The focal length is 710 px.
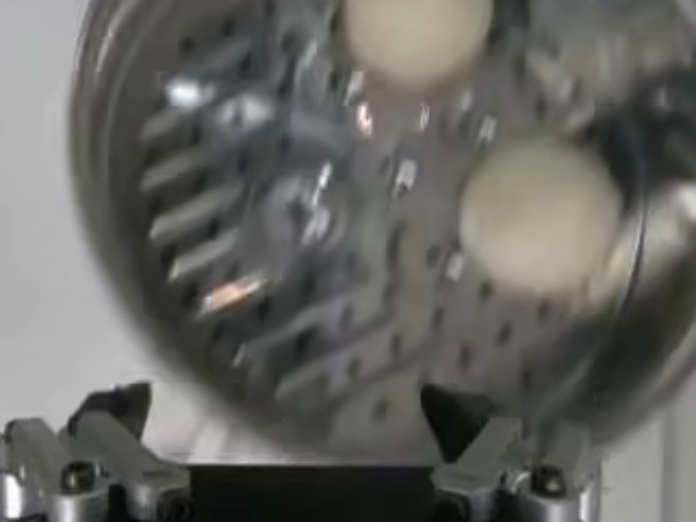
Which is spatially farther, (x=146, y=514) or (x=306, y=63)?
(x=306, y=63)

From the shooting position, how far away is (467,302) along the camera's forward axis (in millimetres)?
371

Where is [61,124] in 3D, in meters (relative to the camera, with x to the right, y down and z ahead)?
(-0.204, -0.097, 0.482)

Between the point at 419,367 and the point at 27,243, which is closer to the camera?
the point at 419,367

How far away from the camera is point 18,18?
486 millimetres

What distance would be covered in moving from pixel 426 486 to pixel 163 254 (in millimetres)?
214

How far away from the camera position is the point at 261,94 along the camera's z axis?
363 mm

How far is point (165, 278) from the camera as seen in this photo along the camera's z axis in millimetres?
339

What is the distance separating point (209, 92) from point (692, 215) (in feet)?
0.766

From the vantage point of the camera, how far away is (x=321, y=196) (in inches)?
14.33

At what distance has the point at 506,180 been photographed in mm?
357

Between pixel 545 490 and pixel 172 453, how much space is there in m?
0.352

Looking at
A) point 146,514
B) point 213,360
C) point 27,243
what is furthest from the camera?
point 27,243

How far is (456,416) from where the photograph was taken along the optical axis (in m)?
0.204

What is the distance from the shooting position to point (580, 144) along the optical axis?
1.286ft

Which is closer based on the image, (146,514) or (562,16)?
(146,514)

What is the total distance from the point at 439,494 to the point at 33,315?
1.241ft

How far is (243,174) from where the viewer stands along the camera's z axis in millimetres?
356

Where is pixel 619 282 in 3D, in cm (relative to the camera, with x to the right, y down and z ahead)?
(13.4, 1.0, 37.6)

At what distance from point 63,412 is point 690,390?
434 millimetres

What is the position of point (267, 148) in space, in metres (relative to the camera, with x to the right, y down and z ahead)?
(-0.042, -0.058, 0.361)

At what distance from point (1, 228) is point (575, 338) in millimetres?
366

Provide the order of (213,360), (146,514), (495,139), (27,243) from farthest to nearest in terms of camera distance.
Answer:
(27,243) > (495,139) > (213,360) > (146,514)
